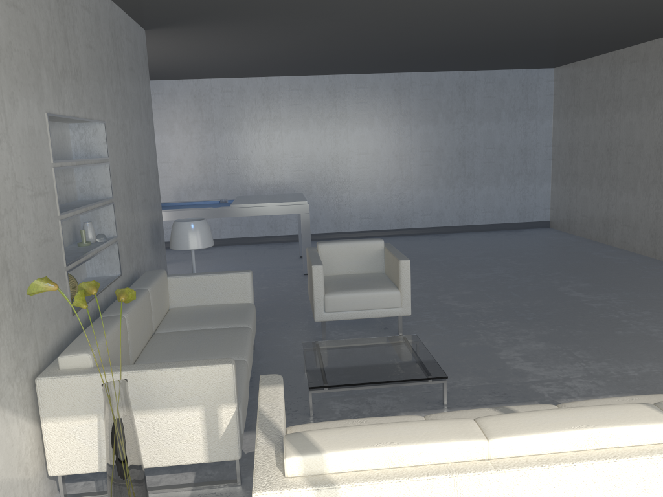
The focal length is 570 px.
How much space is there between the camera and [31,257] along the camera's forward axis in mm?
2425

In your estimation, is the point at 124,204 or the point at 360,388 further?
the point at 124,204

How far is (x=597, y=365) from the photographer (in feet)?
12.1

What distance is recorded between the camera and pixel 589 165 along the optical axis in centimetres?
805

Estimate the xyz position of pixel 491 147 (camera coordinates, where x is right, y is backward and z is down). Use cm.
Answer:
(252, -901, -159)

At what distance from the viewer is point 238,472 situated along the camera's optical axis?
2.54 m

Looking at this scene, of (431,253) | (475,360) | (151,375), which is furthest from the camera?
(431,253)

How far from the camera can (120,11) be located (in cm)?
411

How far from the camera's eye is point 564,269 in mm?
6394

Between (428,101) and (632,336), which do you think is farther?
(428,101)

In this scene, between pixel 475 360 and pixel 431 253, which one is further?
pixel 431 253

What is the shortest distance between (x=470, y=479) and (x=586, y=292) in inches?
174

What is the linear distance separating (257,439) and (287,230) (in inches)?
285

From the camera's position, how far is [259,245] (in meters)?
8.78

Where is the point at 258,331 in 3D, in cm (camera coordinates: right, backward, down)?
(-60, -469, 67)

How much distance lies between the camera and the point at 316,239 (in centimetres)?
899

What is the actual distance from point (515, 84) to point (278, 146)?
3777 mm

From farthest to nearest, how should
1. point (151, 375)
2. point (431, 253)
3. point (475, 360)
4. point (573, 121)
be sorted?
point (573, 121) → point (431, 253) → point (475, 360) → point (151, 375)

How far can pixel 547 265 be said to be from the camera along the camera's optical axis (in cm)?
665

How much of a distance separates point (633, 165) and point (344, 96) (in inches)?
160

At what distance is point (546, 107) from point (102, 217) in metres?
7.45

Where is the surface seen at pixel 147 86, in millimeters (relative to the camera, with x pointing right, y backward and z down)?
(-1564, -4893, -1382)

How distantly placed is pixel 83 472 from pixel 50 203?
3.96 ft
